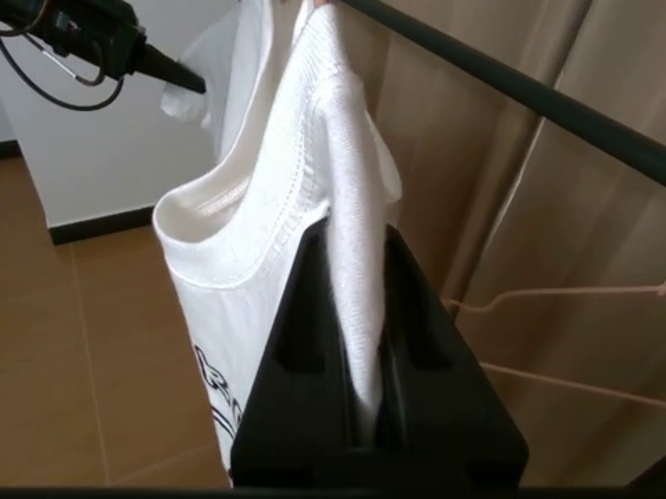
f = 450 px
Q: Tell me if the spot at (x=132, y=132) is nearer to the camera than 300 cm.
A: yep
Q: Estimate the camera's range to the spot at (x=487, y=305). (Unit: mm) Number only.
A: 844
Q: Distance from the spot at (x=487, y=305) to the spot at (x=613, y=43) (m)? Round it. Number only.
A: 0.47
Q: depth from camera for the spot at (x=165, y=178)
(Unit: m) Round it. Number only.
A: 1.69
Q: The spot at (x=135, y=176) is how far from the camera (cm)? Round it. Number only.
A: 163
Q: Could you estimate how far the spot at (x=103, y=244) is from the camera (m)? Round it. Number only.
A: 1.68
